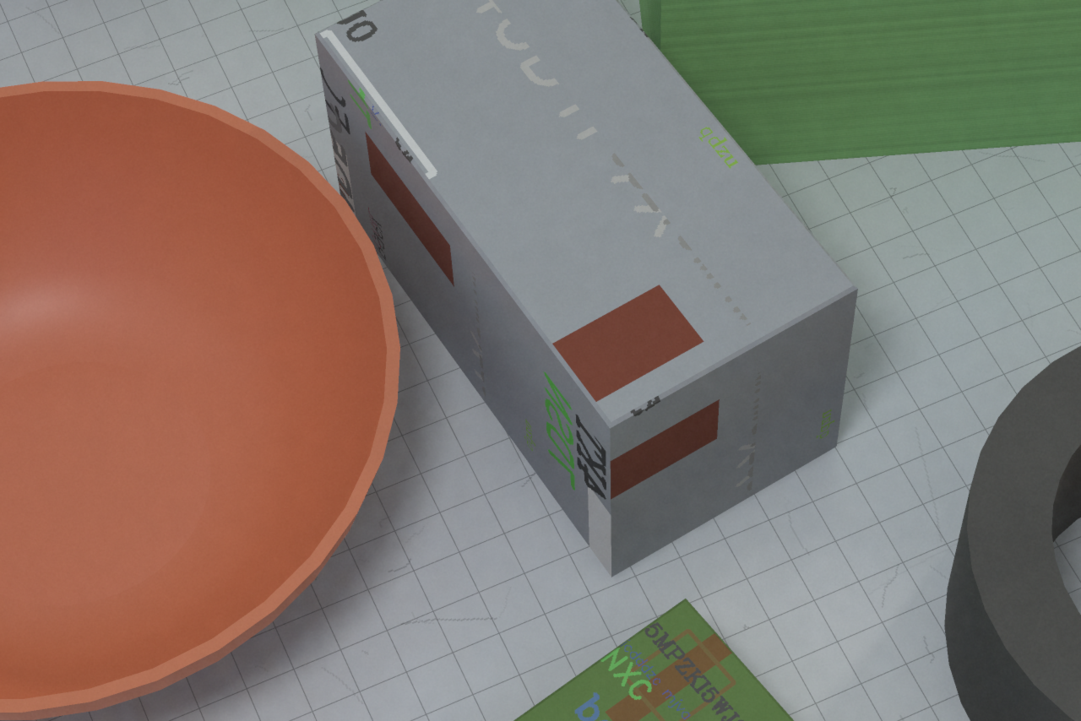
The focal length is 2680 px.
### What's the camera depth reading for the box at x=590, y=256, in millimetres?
about 588 mm

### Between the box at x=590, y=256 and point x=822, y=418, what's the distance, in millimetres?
about 75 mm

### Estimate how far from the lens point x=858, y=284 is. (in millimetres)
about 667 mm

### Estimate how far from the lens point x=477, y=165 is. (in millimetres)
about 601 mm

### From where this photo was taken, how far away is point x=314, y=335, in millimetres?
about 636 mm

